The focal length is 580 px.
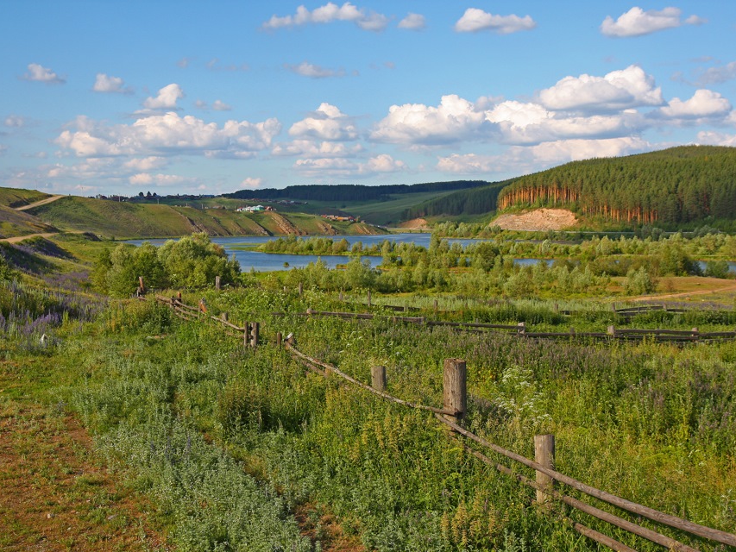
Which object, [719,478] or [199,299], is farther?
[199,299]

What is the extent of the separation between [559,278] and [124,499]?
170ft

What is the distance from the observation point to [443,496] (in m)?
6.16

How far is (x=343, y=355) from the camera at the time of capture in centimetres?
1207

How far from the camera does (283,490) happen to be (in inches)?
287

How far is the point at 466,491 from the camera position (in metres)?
6.39

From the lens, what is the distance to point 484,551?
17.8 feet

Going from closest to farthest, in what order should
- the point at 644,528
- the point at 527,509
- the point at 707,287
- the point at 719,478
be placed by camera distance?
the point at 644,528
the point at 527,509
the point at 719,478
the point at 707,287

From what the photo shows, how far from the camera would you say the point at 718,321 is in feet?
90.3

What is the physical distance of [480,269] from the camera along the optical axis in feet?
201

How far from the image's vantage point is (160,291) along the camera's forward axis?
90.6 ft

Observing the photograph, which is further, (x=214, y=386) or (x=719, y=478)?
(x=214, y=386)

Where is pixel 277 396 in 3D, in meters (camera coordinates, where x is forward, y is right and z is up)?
(10.05, -1.56, -2.08)

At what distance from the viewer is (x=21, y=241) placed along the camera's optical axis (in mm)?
44285

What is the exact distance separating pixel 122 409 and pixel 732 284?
193 ft

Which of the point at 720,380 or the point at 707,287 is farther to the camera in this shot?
the point at 707,287

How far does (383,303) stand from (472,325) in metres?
12.2

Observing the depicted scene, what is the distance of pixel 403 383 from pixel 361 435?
5.62ft

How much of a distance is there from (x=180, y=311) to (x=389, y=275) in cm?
4008

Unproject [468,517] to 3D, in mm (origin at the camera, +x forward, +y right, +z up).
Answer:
(5619, 971, -2347)

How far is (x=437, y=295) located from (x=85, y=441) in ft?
136

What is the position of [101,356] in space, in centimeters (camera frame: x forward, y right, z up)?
(1424, -649, -197)

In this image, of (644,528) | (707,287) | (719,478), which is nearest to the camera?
(644,528)
